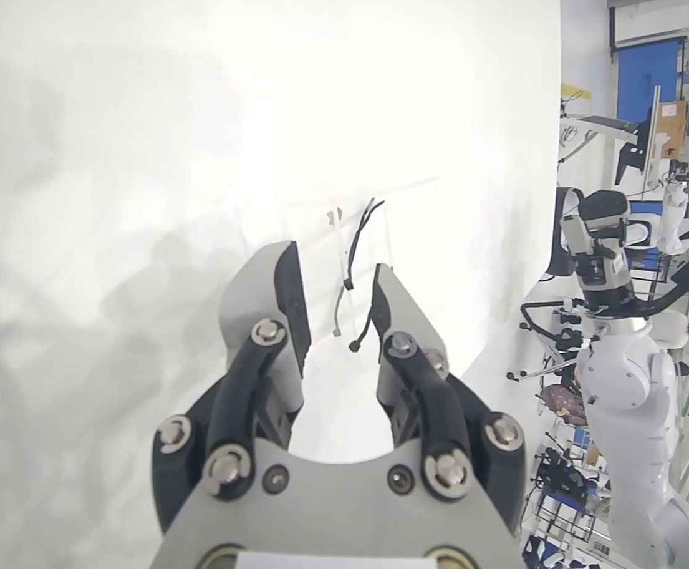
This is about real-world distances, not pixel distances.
The distance of the spot at 647,264 from the spot at 574,558 is about 15.3 feet.
As the crow flies, the spot at 563,481 to the spot at 559,357 is 8.1 feet.
The z-distance from the camera to the spot at 538,108 is 1.4 feet.
The spot at 318,219 sits 0.6 feet from the camera.
